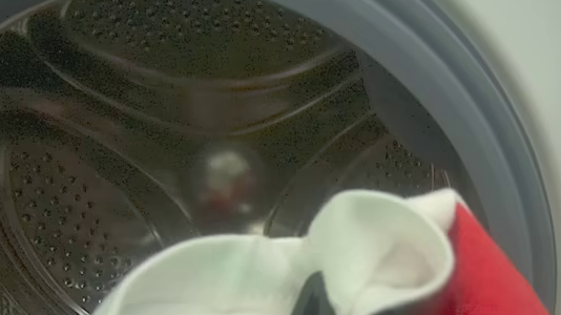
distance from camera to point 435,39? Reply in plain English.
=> The distance from the camera to point 435,39 is 18.4 cm.
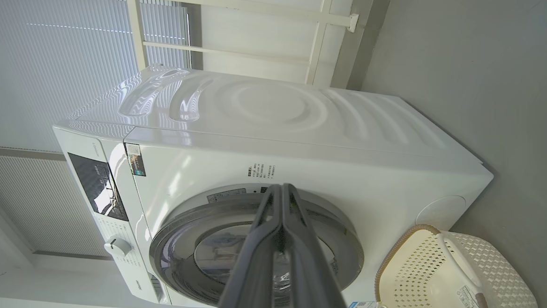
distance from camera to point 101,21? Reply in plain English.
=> The distance from the camera to point 101,21 is 118.4 cm.
